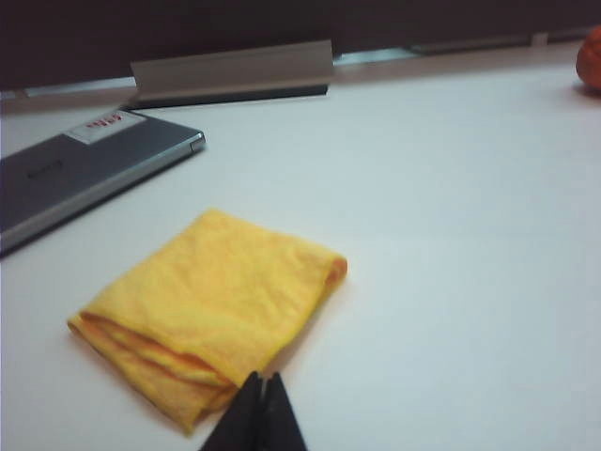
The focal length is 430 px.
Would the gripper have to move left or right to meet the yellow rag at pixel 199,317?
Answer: For the yellow rag at pixel 199,317, it's left.
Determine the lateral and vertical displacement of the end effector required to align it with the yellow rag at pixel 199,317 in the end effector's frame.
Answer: You'd move 0.063 m to the left and 0.115 m down.
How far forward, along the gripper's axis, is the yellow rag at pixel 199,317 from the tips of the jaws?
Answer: The yellow rag at pixel 199,317: 0.142 m.
